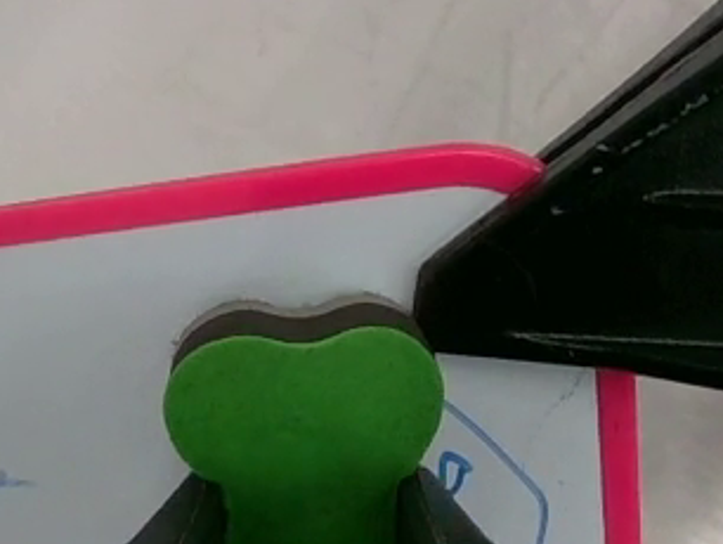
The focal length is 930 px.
**distance from camera to the spot at <587, 95>?
(a) 13.5 inches
(b) 7.0 inches**
(a)

**Estimate the distance from the camera to the spot at <450, 98>.
(a) 13.8 inches
(b) 26.7 inches
(c) 7.1 inches
(d) 51.6 inches**
(a)

**How far from the camera would you say the spot at <24, 209> is?
(a) 8.3 inches
(b) 5.7 inches
(c) 12.1 inches**
(b)

**If you measured from the camera, would the spot at <391, 426> or the spot at <331, 20> be closer?
(a) the spot at <331, 20>
(b) the spot at <391, 426>**
(b)

**Say the depth of the spot at <662, 164>.
(a) 1.1 inches
(b) 4.9 inches
(c) 2.3 inches
(d) 10.6 inches**
(b)

